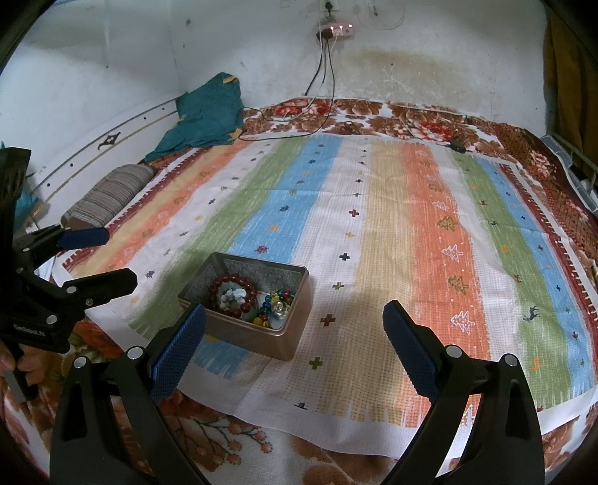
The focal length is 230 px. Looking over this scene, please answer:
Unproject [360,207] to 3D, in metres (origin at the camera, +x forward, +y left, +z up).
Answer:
(0.438, -0.121, 0.072)

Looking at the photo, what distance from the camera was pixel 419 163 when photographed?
56.4 centimetres

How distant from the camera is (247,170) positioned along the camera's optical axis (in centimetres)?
63.0

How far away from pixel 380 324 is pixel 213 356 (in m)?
0.208

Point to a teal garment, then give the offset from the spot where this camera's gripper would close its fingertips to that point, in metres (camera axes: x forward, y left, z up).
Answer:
(206,112), offset (0.781, 0.445, 0.669)

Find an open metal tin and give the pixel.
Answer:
(299, 284)

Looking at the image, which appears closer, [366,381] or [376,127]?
[366,381]

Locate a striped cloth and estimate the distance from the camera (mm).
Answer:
(392, 209), 421 mm

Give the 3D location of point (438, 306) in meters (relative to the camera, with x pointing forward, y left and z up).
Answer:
(0.266, -0.193, -0.086)

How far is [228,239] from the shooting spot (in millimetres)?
414

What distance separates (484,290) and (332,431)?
0.295 metres

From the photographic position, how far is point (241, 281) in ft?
1.040

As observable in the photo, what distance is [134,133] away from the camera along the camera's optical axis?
85.9 cm

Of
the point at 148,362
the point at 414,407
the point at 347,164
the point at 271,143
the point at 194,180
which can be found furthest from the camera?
the point at 271,143

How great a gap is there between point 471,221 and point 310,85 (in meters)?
0.964

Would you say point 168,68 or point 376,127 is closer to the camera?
point 376,127

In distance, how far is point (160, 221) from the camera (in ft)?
1.626

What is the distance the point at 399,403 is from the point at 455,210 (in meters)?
0.399

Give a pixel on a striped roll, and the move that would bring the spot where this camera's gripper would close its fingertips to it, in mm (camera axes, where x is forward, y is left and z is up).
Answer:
(108, 198), offset (447, 648, 193)

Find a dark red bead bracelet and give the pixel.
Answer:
(234, 279)

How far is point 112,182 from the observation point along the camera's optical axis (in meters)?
0.622

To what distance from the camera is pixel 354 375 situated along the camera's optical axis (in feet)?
0.699

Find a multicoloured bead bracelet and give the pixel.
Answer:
[273, 304]
